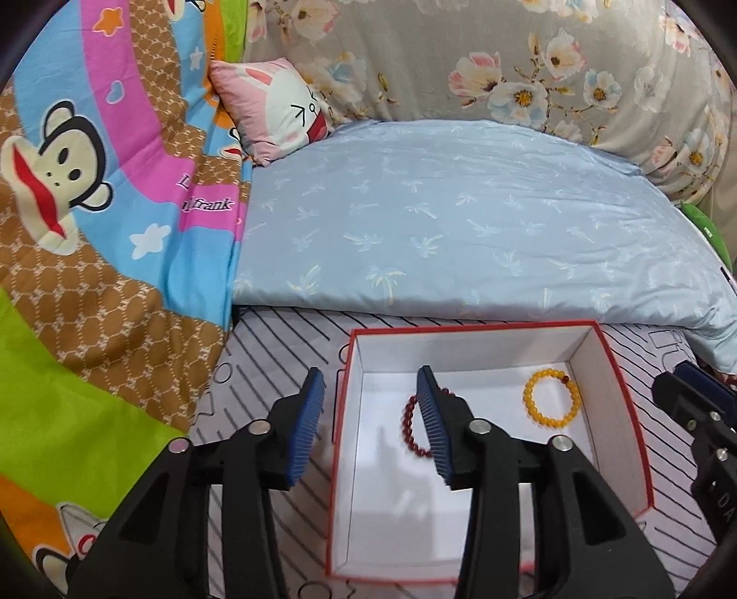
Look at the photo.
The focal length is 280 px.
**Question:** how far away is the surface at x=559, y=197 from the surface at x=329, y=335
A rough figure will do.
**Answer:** My estimate is 51 centimeters.

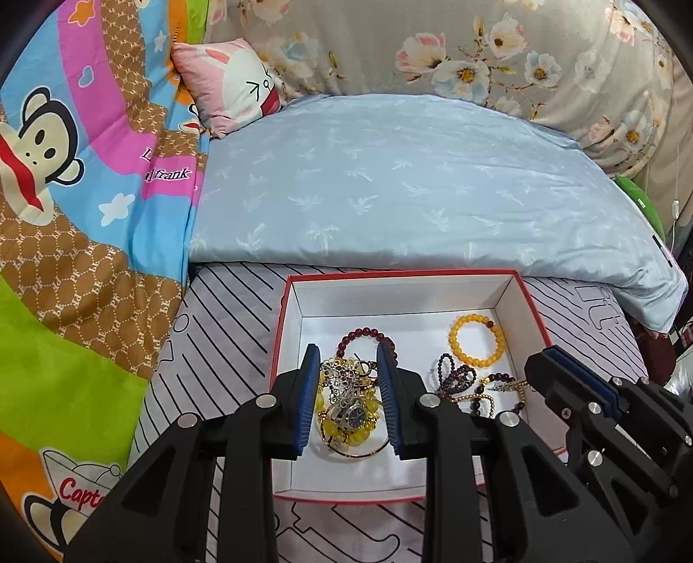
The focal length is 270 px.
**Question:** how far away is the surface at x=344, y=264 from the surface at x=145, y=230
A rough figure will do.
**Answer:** My estimate is 30 centimeters.

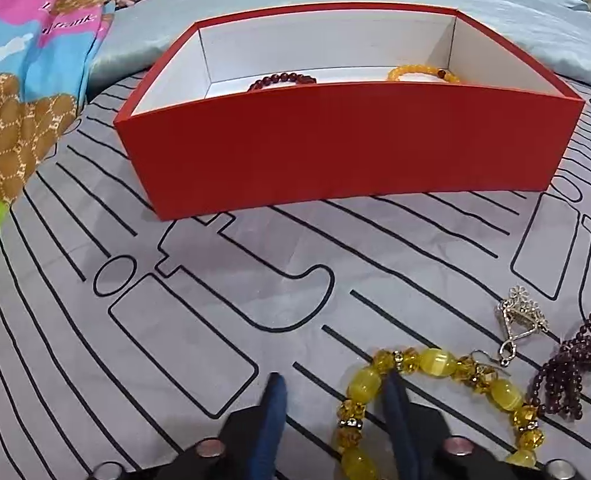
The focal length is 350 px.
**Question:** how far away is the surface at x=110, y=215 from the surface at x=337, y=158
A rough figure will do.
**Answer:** My estimate is 14 centimeters.

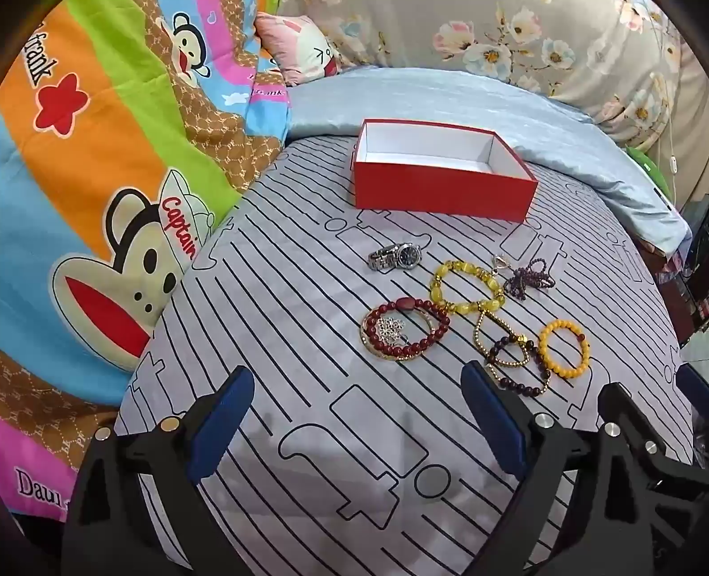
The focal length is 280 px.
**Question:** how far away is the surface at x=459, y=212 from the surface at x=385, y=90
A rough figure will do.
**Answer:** My estimate is 60 centimeters.

